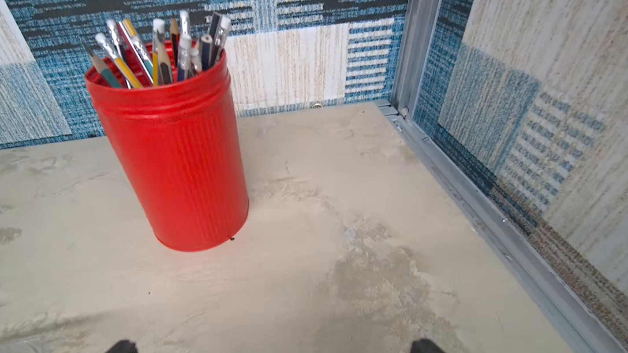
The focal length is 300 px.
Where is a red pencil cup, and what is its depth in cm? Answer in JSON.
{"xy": [170, 125], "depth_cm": 22.0}
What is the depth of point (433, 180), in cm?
35.4
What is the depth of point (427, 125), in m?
0.458
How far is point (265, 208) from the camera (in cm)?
33.6
